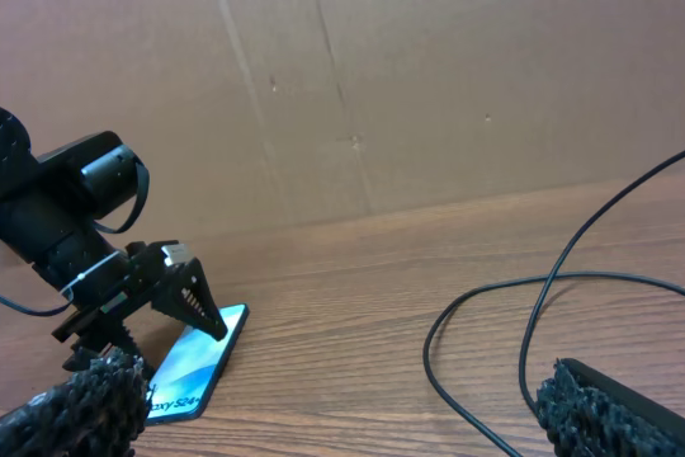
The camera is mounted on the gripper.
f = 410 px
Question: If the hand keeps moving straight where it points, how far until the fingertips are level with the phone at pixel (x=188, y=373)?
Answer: That'd be 234 millimetres.

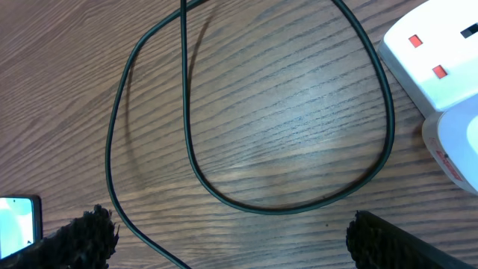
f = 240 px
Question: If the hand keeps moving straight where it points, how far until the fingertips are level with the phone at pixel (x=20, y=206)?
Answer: That'd be 160 millimetres.

